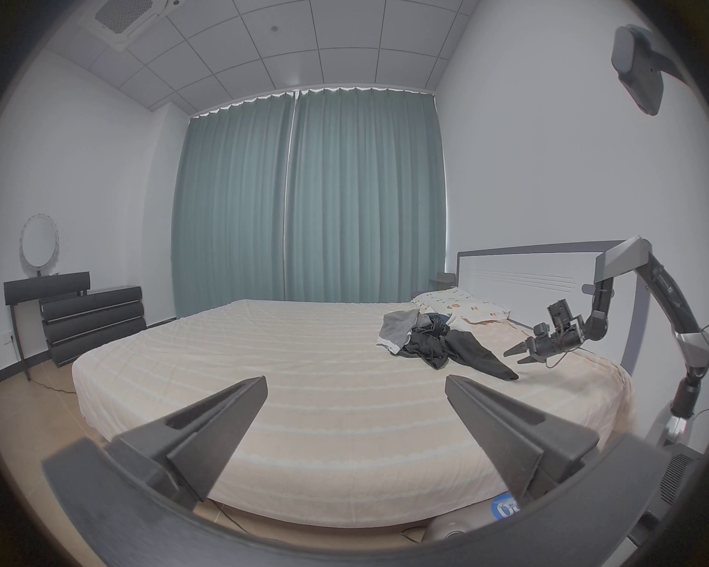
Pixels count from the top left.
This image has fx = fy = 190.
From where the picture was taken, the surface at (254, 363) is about 58 centimetres away.
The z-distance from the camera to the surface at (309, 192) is 189 centimetres.
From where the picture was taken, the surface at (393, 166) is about 186 centimetres away.
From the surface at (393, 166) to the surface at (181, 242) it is 270 centimetres.
